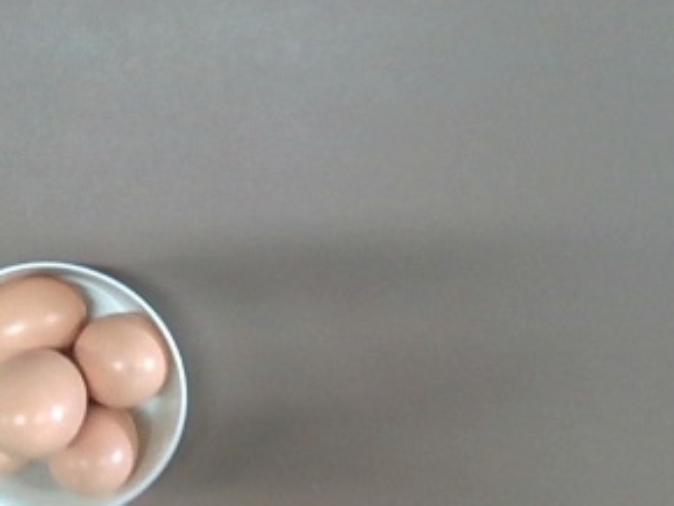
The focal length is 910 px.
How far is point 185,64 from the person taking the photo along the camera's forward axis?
41.4 centimetres

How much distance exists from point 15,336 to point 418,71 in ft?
0.713

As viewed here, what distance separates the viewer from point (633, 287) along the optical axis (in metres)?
0.456

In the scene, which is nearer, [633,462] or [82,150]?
[82,150]

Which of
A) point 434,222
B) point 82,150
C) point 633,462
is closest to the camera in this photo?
point 82,150

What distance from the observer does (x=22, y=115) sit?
40.6 centimetres

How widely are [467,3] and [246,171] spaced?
12.3 centimetres

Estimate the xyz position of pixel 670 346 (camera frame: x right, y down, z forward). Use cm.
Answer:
(16.0, 4.7, 46.2)

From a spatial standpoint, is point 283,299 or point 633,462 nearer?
point 283,299

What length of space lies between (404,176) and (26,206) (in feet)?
0.580

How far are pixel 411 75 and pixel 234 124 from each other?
0.083 metres

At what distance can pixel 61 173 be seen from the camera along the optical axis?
41.2 centimetres

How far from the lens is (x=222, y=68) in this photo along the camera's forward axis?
41.6cm

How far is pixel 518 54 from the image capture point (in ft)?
1.425

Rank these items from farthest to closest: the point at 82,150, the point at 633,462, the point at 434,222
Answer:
the point at 633,462 > the point at 434,222 > the point at 82,150

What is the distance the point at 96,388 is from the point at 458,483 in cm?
19.0

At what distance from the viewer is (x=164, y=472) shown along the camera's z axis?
43.6 centimetres

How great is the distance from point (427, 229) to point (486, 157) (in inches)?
1.65

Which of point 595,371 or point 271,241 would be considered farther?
point 595,371

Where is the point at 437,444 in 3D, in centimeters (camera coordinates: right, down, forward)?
(4.9, 9.5, 45.2)

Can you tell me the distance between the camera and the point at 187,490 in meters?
0.438

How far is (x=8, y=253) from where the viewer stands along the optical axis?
413 millimetres

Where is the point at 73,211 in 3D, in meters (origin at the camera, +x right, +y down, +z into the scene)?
(-0.123, -0.020, 0.414)
